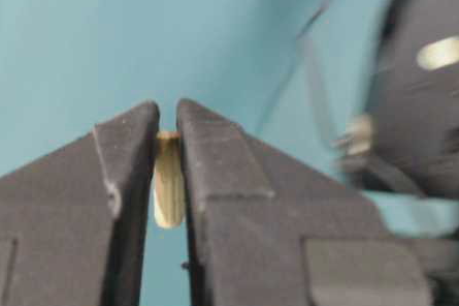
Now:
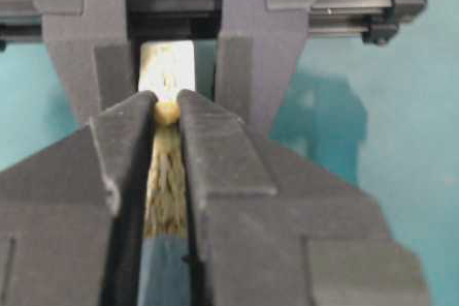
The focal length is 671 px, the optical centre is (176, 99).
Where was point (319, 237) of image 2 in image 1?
on the gripper
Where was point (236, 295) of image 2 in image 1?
on the gripper
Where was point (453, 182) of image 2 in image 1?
out of view
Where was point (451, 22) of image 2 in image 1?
out of view
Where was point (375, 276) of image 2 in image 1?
on the gripper
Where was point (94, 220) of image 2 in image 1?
on the gripper
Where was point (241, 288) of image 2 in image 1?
on the gripper
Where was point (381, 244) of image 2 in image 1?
on the gripper
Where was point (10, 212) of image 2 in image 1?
on the gripper
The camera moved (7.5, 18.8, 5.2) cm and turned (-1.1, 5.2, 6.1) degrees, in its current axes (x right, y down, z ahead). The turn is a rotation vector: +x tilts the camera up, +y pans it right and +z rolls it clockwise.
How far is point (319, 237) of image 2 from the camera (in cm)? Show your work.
In image 1: it moves with the camera, so can't triangulate
Depth ≈ 8.1 cm
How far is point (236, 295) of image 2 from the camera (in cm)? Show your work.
In image 1: it moves with the camera, so can't triangulate
Depth ≈ 7.8 cm
